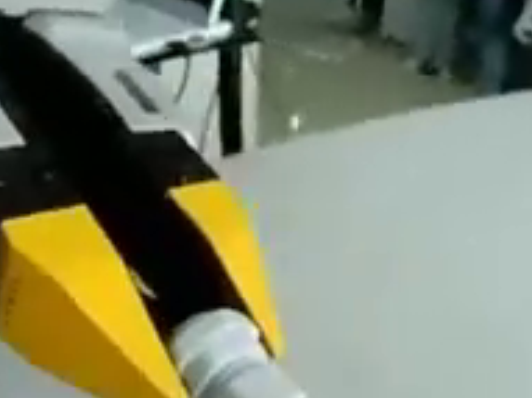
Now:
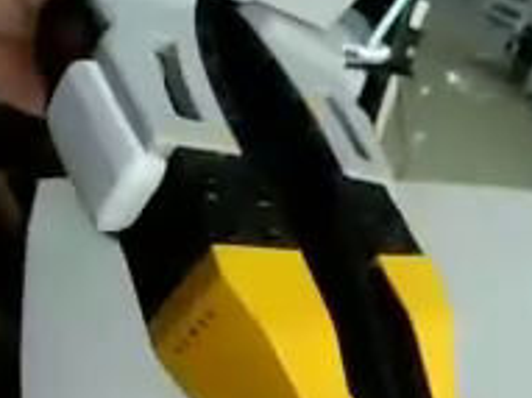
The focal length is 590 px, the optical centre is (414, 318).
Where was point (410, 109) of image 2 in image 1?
[282, 93]
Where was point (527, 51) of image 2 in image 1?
out of view
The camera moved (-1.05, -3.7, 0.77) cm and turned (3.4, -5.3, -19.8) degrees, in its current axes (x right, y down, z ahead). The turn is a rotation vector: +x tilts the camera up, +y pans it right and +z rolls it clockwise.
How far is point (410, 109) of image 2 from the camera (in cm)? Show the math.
Match in image 1: (282, 93)
Lens distortion: too large to triangulate
Depth ≈ 316.0 cm
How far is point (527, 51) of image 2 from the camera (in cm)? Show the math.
Match in image 1: out of view, so can't triangulate
Depth ≈ 412.2 cm
